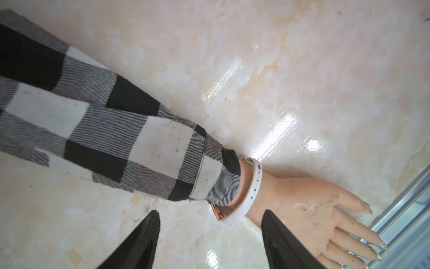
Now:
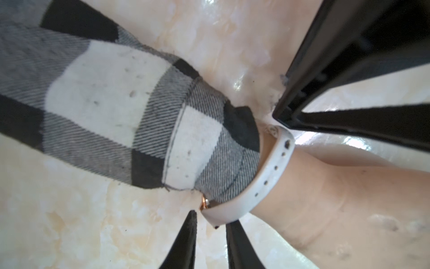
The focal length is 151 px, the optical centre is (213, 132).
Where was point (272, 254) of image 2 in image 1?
[239, 252]
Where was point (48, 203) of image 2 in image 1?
[67, 242]
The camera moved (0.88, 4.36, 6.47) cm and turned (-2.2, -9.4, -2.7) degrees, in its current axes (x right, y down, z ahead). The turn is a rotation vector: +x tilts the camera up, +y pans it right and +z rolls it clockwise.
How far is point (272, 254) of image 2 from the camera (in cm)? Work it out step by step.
Same point in image 1: (239, 252)
Lens distortion: small, but non-square pixels can throw off triangulation
Depth ≈ 12.8 cm
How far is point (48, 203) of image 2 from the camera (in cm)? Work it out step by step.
Same point in image 1: (67, 242)
Lens distortion: small, but non-square pixels can throw off triangulation
Depth ≈ 13.7 cm
